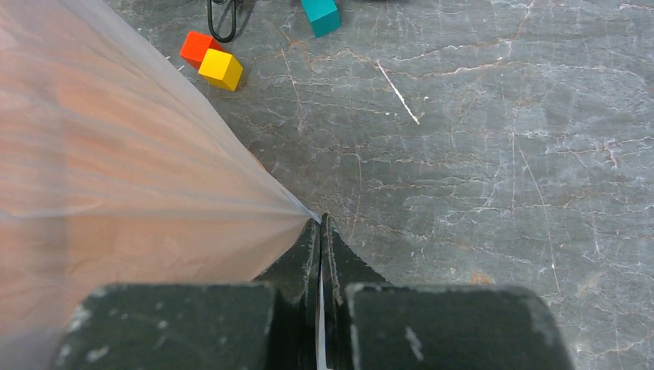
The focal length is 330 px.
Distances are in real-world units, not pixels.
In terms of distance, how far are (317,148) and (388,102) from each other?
0.239 ft

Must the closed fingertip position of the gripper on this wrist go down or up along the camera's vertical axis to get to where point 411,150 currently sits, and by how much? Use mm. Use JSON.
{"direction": "up", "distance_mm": 46}

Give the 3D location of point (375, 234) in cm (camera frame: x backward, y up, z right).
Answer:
(-27.4, -4.0, 4.1)

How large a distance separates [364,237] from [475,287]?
244 millimetres

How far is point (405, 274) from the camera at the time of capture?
10.48 inches

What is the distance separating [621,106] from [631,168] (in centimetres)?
4.9

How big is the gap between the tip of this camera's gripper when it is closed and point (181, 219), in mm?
120

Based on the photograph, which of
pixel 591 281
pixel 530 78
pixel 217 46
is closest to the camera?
pixel 591 281

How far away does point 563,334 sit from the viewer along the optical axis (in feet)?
0.797

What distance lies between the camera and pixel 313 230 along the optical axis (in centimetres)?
12.3

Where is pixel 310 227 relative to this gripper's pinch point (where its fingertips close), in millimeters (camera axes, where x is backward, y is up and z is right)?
(21, 1, -4)

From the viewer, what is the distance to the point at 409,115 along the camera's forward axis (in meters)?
0.283

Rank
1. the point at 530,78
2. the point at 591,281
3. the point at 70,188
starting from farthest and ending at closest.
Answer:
the point at 530,78, the point at 591,281, the point at 70,188

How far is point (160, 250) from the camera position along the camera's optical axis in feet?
0.737

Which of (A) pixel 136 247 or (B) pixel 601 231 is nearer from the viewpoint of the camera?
(A) pixel 136 247

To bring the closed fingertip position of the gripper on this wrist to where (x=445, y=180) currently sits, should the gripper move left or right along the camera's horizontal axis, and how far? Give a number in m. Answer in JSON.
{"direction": "right", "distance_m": 0.099}

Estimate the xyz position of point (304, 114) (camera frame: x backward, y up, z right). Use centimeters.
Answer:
(-29.8, 6.4, -1.9)

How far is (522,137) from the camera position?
0.872 ft

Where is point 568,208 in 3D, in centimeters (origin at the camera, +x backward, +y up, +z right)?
(-25.4, -1.7, 18.6)

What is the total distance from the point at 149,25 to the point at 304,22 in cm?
16.3

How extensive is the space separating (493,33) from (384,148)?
134 millimetres

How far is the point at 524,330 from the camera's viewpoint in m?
0.031

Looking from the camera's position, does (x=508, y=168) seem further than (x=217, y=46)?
No

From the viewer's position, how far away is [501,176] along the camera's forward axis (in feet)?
0.867

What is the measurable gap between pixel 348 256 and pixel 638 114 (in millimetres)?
292

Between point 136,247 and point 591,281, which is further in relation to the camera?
point 591,281

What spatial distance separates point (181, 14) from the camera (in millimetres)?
333
